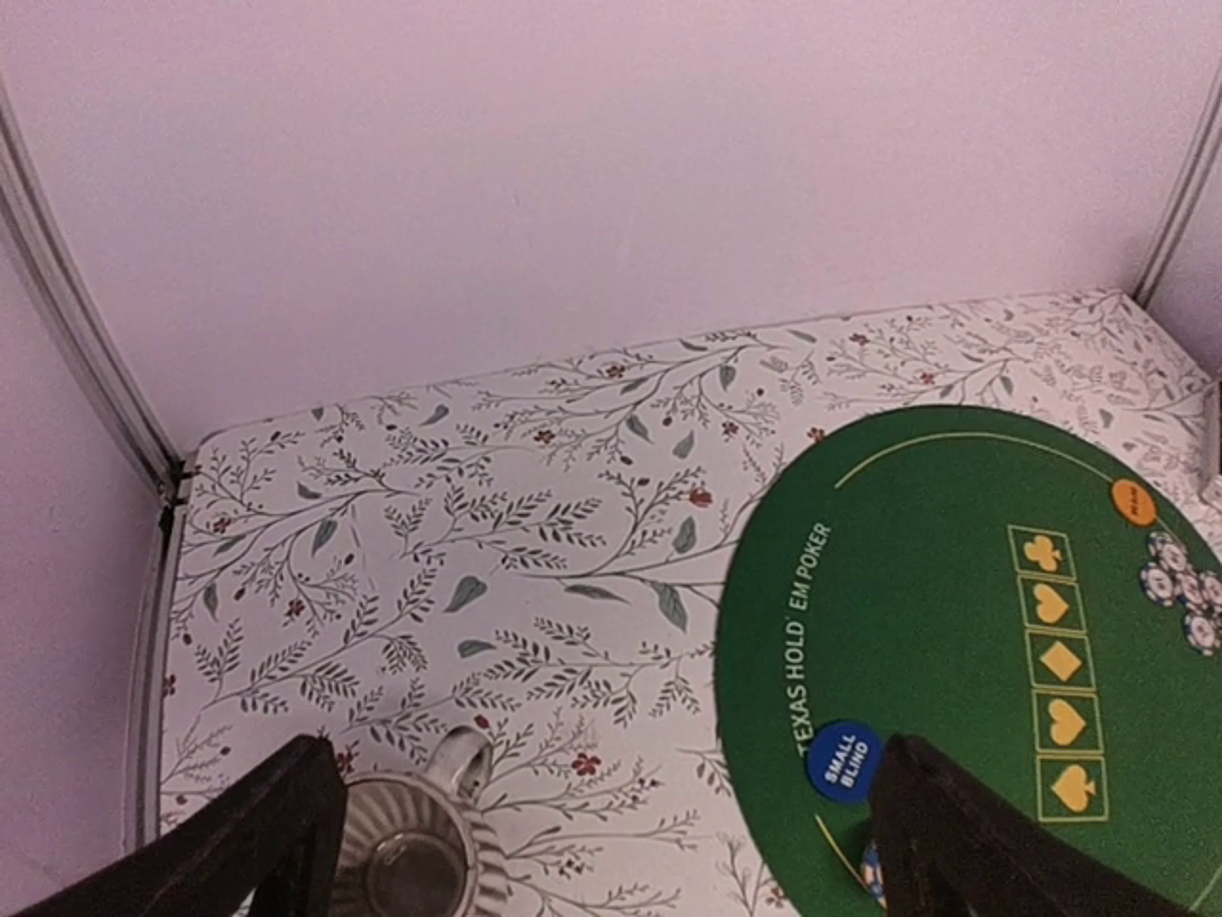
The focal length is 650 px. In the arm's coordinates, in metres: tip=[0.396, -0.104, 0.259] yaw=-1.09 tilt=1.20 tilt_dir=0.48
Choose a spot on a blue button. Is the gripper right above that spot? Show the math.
Blue button: pixel (846, 749)
Spot straight below the gripper: (602, 894)
Gap right in the image: about 0.136 m
Gap up in the image: about 0.073 m
Image right, in the arm's axes = (cos(yaw), sin(yaw)) = (cos(-1.09), sin(-1.09)) = (0.462, -0.887)
Image up, in the arm's axes = (-sin(yaw), cos(yaw)) = (0.887, 0.462)
Move = gap right * image right + gap up * image up = 0.136 * (0.462, -0.887) + 0.073 * (0.887, 0.462) = (0.128, -0.087) m
Goal = tip + move = (0.396, -0.104) + (0.128, -0.087) = (0.524, -0.191) m
Length of the move = sqrt(0.128^2 + (-0.087)^2) = 0.155 m
Lined up (within 0.02 m)? 0.155 >= 0.02, so no
